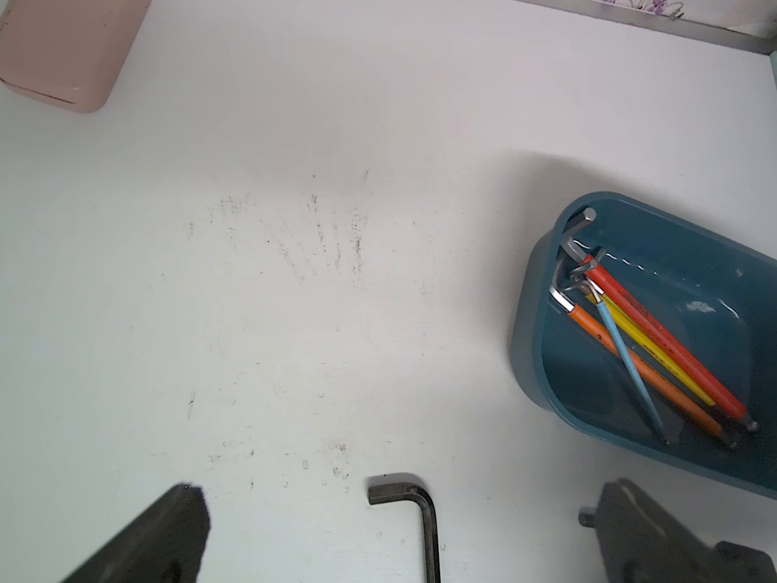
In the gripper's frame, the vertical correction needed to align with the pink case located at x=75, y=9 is 11 cm up.
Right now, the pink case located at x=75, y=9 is 39 cm from the gripper tips.
